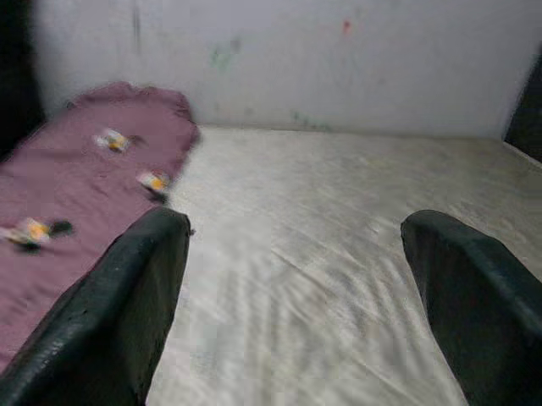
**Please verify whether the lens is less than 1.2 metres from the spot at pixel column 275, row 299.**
Yes

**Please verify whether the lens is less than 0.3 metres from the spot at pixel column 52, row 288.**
No

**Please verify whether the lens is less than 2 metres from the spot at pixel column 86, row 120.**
Yes

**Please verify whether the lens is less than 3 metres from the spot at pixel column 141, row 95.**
Yes

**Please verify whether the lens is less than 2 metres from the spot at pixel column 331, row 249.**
Yes

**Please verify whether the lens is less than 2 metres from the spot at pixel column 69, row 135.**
Yes

